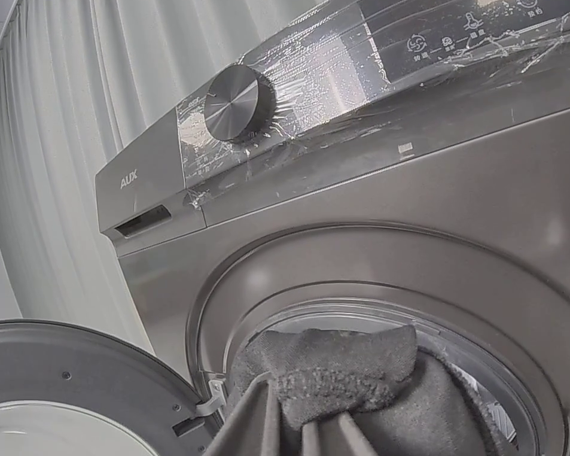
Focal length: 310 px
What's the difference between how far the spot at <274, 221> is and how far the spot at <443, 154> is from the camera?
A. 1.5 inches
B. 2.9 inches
B.
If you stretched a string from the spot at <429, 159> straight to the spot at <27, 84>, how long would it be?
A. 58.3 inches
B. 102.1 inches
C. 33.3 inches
B.
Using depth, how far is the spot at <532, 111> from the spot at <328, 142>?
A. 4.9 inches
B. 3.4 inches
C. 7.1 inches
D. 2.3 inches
A.
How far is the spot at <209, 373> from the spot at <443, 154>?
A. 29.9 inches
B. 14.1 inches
B.
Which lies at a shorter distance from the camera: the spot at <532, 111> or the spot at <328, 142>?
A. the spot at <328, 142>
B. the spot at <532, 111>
B.
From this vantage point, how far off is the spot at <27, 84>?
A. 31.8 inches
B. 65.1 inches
B.
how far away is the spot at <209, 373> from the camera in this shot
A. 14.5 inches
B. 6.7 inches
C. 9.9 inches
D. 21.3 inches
A.
